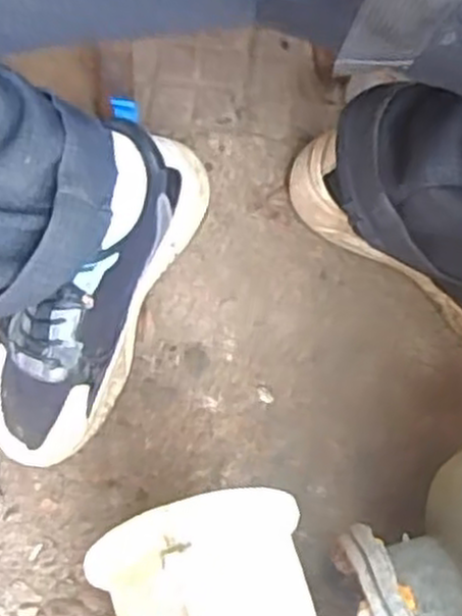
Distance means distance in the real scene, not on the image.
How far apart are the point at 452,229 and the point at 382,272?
0.455 feet

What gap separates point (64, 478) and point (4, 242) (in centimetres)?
20.7

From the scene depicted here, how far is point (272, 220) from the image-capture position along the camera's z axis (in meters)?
0.68

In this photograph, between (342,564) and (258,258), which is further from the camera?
(258,258)

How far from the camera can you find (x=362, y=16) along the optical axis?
0.31 m

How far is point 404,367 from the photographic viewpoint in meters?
0.65

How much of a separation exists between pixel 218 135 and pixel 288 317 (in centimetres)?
17.6

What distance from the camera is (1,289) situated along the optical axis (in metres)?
0.51

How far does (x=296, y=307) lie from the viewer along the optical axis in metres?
0.66

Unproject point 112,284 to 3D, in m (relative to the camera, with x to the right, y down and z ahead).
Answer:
(-0.085, -0.017, 0.577)

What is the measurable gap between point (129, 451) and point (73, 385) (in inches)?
3.03

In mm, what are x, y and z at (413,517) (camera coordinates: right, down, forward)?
(139, 159, 599)

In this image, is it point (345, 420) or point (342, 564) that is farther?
point (345, 420)

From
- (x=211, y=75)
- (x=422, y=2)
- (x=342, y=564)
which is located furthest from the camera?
(x=211, y=75)

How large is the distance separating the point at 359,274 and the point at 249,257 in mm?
93

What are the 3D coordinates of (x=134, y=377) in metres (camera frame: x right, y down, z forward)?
(-0.078, 0.056, 0.636)

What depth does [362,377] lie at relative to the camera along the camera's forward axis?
2.111 ft

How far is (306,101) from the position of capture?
733 mm

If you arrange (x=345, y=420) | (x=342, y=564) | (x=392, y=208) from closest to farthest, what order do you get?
(x=342, y=564), (x=392, y=208), (x=345, y=420)

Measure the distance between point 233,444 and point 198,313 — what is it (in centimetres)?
11.2

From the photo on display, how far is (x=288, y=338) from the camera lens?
2.148ft

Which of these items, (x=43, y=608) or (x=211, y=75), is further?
(x=211, y=75)

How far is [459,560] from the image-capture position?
0.42 metres
